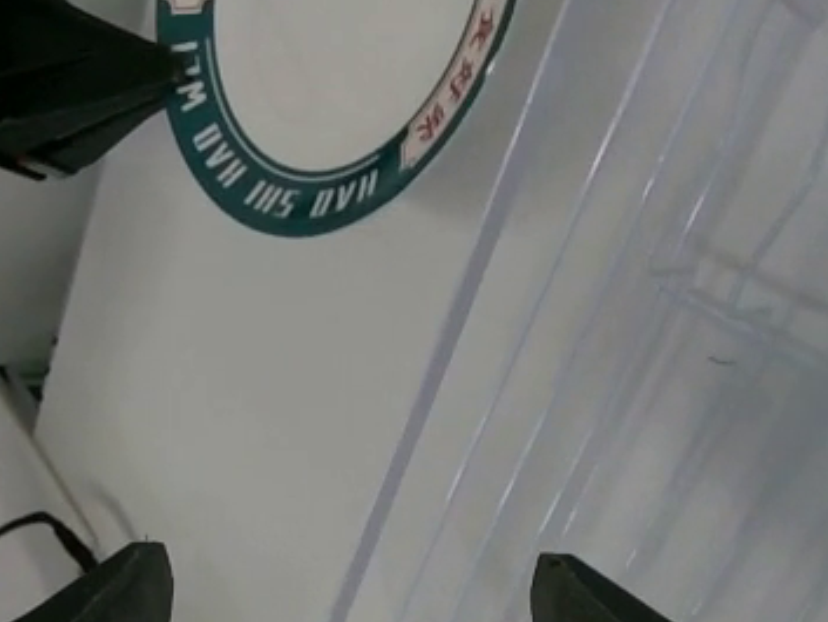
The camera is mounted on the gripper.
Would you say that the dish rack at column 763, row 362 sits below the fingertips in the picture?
No.
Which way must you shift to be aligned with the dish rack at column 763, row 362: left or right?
To line up with the dish rack, the gripper must shift right.
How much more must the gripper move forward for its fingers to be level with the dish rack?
The approach-axis offset between the TCP and the dish rack is 16 centimetres.
